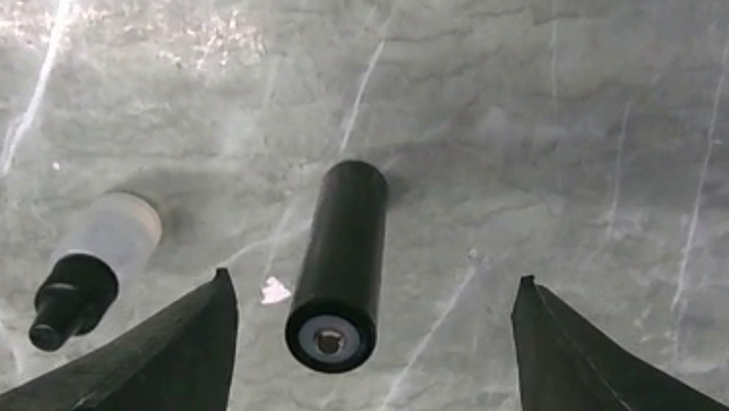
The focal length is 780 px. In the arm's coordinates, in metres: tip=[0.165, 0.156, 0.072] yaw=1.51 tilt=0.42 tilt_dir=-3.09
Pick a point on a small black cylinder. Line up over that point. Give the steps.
Small black cylinder: at (331, 329)
Where the gripper would land: (376, 268)
Offset right in the image ~ -0.009 m
Offset up in the image ~ -0.007 m
Image right, in the arm's axes = (cos(yaw), sin(yaw)) = (cos(1.51), sin(1.51)) = (0.061, 0.998)
Image up, in the arm's axes = (-sin(yaw), cos(yaw)) = (-0.998, 0.061)
Move = offset right * image right + offset up * image up = -0.009 * (0.061, 0.998) + (-0.007) * (-0.998, 0.061) = (0.006, -0.009) m
New position = tip + move = (0.165, 0.156) + (0.006, -0.009) = (0.171, 0.147) m
Length of the move = sqrt(0.006**2 + (-0.009)**2) = 0.011 m
Already lined up (within 0.02 m)? 0.011 < 0.02, so yes
